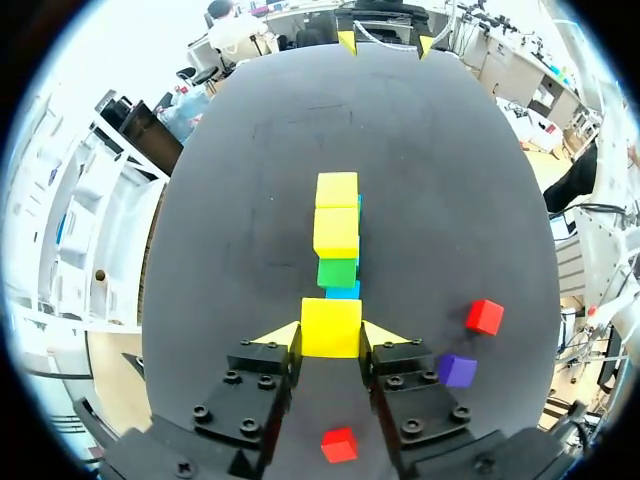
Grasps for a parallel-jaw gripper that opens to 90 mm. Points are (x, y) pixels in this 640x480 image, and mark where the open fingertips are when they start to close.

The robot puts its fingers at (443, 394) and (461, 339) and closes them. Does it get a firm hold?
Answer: Yes

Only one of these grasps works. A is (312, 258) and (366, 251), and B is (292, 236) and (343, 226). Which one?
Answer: A

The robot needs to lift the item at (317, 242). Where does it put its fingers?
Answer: [[308, 236], [371, 237]]

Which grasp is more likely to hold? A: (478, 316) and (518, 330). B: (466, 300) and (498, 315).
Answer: B

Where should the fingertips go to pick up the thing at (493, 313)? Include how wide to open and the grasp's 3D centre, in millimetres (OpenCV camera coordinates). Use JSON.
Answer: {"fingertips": [[479, 281], [483, 350]], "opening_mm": 82, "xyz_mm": [173, 81, 181]}

